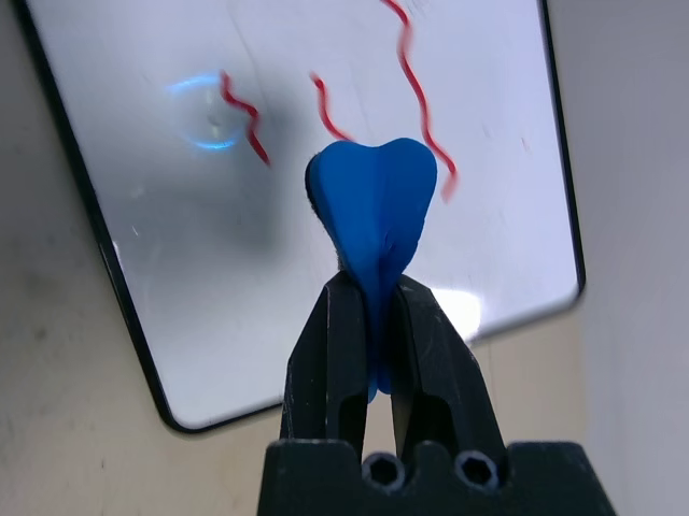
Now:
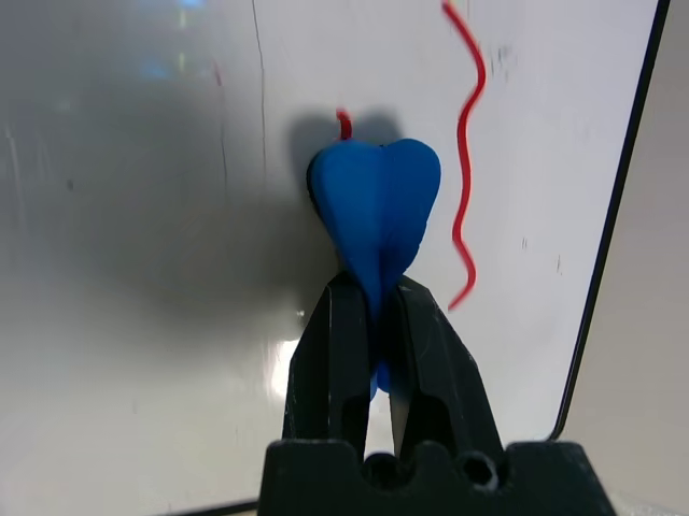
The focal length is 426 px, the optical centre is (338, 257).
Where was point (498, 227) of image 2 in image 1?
[451, 121]
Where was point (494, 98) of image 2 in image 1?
[413, 28]
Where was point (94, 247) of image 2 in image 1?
[173, 202]
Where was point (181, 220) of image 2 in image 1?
[222, 172]
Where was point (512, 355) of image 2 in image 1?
[502, 220]
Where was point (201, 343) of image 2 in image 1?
[257, 255]
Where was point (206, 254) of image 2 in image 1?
[244, 191]
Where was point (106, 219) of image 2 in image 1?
[176, 182]
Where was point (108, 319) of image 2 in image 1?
[193, 249]
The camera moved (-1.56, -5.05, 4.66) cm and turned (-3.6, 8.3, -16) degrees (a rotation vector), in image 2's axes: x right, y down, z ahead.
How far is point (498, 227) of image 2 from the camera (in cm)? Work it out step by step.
Match in image 1: (451, 121)
Lens distortion: small
With the camera's turn undone = (451, 121) rotated by (3.6, -8.3, 16) degrees = (425, 124)
Shift in y = 124 − 227 = -103 px
Pixels from centre = 124 − 257 = -133 px
Depth = (focal length × move down − pixels from centre × move ahead) / shift = (426 × (-5.05) − (-133) × 4.66) / (-103) = (-2151.3 − (-619.78)) / (-103) = -1531.52 / (-103) = 14.9 cm
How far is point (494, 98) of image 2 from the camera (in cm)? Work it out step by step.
Match in image 1: (413, 28)
Lens distortion: small
With the camera's turn undone = (413, 28) rotated by (3.6, -8.3, 16) degrees = (417, 21)
Shift in x = 417 − 494 = -77 px
Pixels from centre = 417 − 338 = 79 px
Depth = (focal length × move right − pixels from centre × move ahead) / shift = (426 × (-1.56) − 79 × 4.66) / (-77) = (-664.56 − 368.14) / (-77) = -1032.7 / (-77) = 13.4 cm
